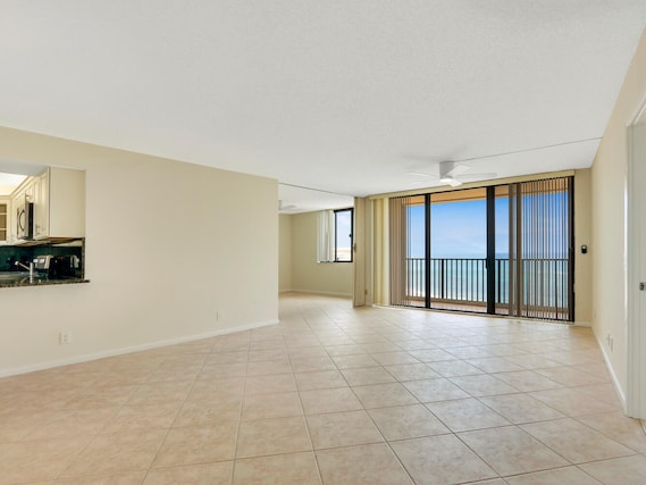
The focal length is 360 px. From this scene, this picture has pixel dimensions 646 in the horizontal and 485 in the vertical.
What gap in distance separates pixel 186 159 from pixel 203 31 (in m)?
2.87

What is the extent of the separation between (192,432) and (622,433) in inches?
109

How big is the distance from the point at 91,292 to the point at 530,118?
4835mm

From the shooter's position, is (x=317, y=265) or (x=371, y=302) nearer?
(x=371, y=302)

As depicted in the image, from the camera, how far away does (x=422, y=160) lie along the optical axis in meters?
4.82

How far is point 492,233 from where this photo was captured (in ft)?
20.4

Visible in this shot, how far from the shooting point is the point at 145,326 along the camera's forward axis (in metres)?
4.34

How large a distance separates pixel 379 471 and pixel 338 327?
12.1 feet

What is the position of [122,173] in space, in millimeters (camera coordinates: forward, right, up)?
(4163, -2358, 811)

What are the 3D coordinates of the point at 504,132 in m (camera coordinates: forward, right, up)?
(3.69, 1.87, 1.13)

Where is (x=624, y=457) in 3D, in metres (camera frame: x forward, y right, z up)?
(2.03, 1.71, -1.21)

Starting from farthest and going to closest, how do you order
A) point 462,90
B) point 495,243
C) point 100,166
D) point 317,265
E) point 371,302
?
point 317,265
point 371,302
point 495,243
point 100,166
point 462,90

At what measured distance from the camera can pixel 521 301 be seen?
597 cm

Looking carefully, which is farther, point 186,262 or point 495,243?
point 495,243

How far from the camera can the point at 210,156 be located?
450cm

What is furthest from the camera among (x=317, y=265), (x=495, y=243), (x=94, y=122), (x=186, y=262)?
(x=317, y=265)

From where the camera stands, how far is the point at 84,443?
7.20ft

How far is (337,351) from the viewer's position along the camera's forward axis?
423 centimetres

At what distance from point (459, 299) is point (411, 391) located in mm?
5403

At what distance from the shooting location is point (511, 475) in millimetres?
1872

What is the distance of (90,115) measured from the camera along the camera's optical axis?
315 centimetres

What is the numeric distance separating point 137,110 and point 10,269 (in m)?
4.21
